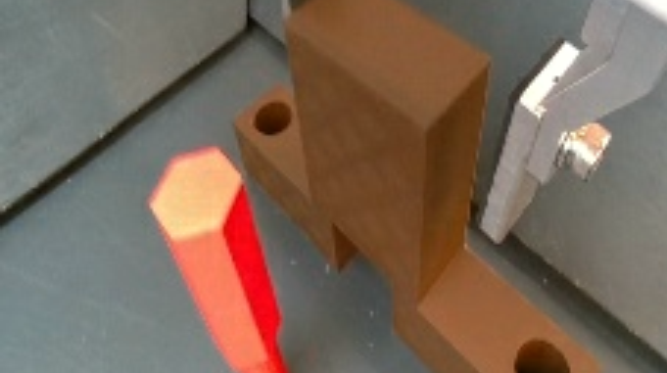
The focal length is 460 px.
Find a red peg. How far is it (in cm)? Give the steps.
Pixel: (201, 207)
Edges: (197, 302), (266, 271)
Apparent size = √((266 − 197)² + (302 − 271)²) = 76 px
Actual size ≈ 2.0 cm
Depth = focal length × actual size ÷ apparent size = 460 × 2.0 ÷ 76 = 12.1 cm
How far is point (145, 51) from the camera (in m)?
0.276
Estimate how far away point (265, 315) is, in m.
0.142
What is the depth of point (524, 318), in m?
0.171
